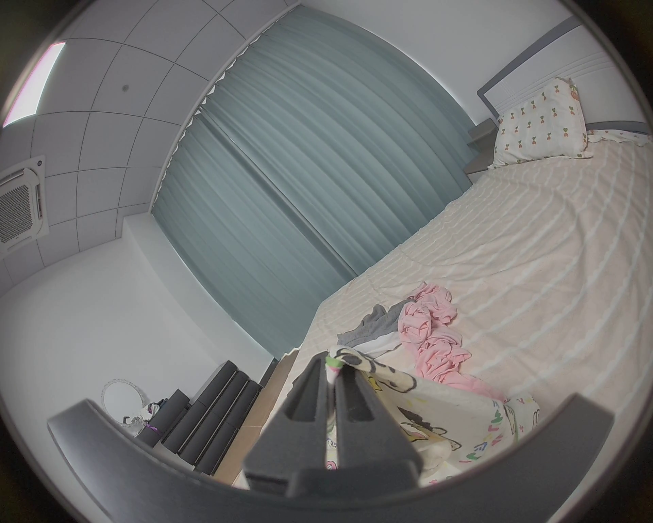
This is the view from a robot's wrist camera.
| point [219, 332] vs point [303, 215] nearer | point [303, 215] |
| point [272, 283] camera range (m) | 1.79 |
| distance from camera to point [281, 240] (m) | 1.61 |
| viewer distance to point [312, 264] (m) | 1.62 |
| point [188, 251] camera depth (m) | 1.92 |
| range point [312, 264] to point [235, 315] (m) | 1.32 |
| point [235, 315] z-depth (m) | 2.07 |
